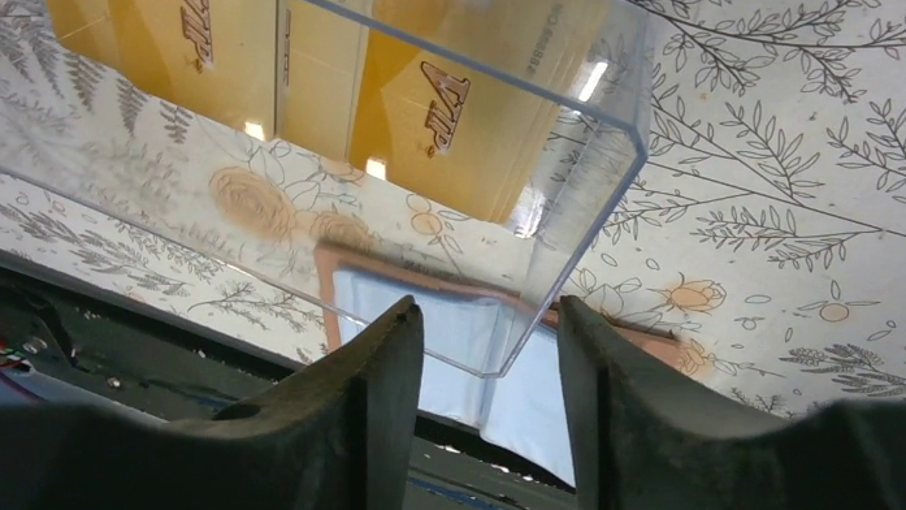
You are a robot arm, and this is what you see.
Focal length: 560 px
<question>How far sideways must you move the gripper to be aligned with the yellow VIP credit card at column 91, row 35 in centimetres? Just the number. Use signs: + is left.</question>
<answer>14.1</answer>
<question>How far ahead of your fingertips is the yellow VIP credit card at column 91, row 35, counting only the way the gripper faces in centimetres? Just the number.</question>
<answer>9.9</answer>
